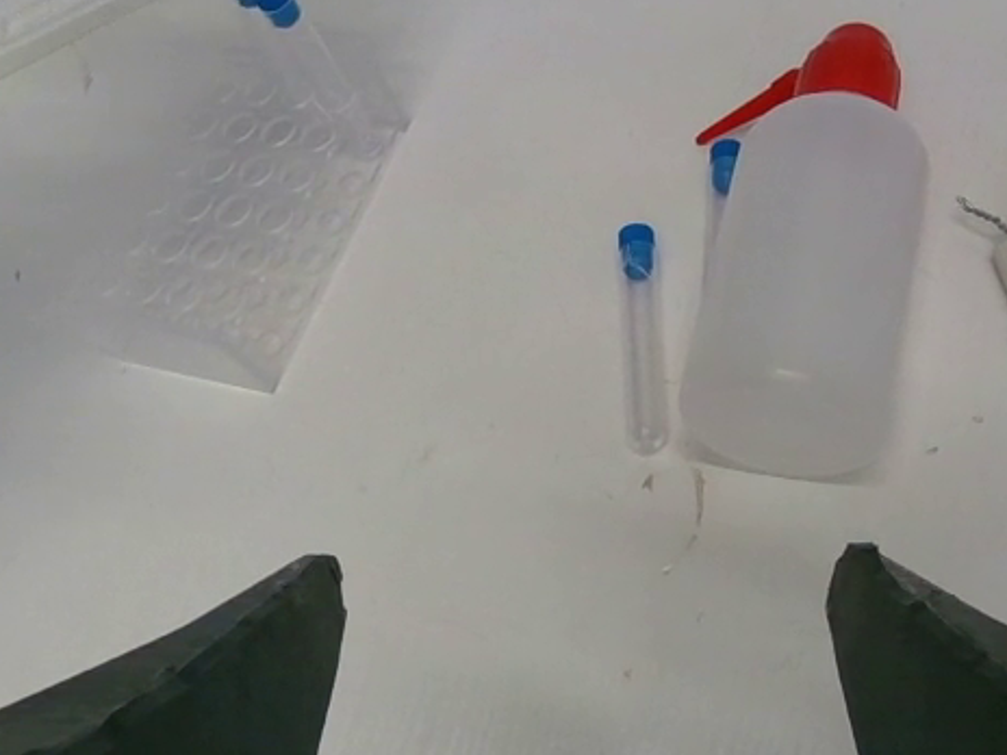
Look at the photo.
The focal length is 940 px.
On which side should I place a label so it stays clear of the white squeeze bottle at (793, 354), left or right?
left
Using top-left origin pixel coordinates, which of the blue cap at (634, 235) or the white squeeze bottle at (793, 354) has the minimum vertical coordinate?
the blue cap
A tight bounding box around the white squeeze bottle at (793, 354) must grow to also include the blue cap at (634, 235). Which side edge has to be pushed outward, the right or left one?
left
